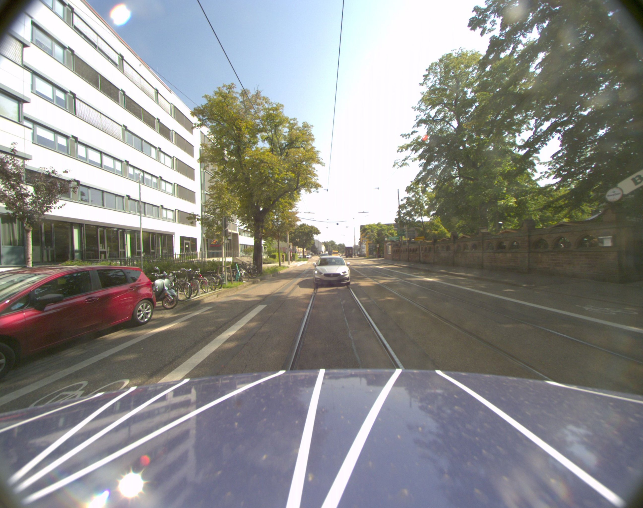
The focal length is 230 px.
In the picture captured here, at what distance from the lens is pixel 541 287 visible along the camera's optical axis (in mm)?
8976

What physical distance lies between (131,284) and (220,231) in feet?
22.8

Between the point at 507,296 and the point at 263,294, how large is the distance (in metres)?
9.40

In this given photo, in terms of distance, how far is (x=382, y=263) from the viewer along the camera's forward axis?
108 ft

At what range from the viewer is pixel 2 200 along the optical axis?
329 inches

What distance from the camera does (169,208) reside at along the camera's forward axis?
2511 cm

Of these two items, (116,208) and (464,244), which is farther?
(116,208)

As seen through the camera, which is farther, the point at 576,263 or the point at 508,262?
the point at 508,262

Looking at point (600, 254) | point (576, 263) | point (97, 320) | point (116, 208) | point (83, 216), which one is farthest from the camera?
point (116, 208)

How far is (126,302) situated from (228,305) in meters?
3.17

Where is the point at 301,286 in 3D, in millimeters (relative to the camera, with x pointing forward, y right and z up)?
(11717, -1114, -1568)

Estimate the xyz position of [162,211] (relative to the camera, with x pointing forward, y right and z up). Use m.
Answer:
(24.26, -17.21, 4.78)

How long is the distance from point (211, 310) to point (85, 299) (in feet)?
10.8

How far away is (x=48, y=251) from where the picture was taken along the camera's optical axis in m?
14.2

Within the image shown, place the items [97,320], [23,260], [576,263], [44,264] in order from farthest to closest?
1. [44,264]
2. [23,260]
3. [576,263]
4. [97,320]

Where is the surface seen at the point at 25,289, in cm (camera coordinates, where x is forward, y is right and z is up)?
(367, -483, -54)

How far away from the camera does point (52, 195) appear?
985 cm

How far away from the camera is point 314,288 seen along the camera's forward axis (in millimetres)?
10884

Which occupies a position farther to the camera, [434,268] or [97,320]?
[434,268]

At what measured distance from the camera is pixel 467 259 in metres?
16.9

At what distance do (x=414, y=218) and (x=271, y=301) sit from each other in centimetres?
2639

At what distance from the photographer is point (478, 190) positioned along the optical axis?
16527mm

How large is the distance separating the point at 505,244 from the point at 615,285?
5.47 metres
